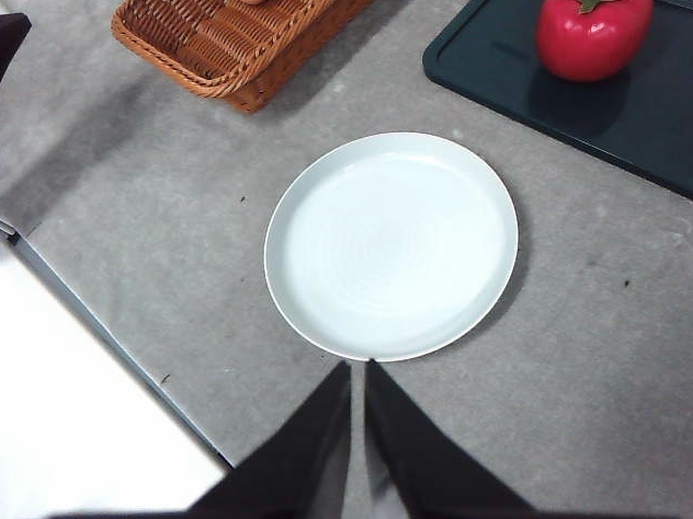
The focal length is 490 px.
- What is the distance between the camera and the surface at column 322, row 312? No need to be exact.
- 36 cm
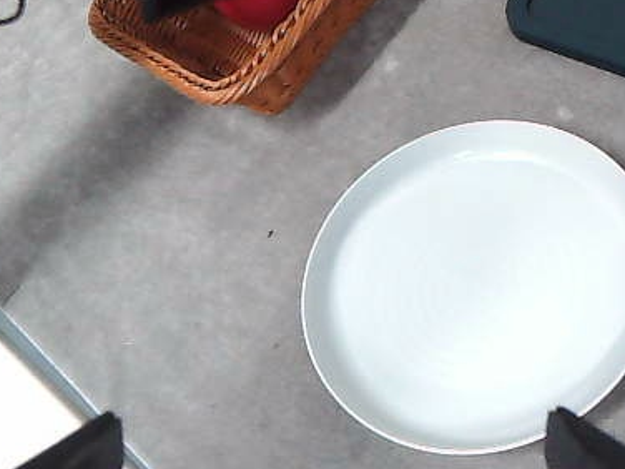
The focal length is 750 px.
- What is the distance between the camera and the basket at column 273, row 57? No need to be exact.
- 46 cm
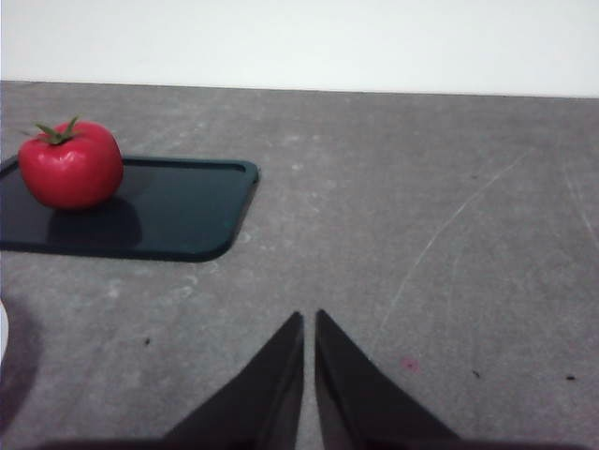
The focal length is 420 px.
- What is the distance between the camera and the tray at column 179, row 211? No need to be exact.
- 38 cm
